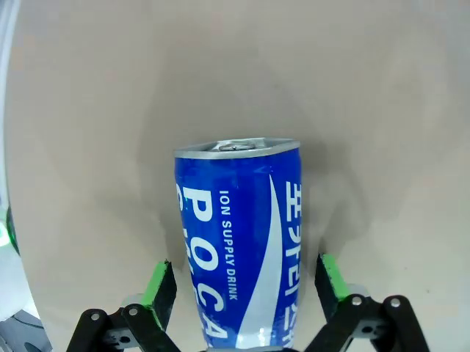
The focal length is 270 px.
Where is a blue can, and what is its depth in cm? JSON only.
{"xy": [239, 186], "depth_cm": 9.1}
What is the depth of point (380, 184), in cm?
13.8
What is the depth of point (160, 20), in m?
0.127
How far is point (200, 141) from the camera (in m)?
0.142
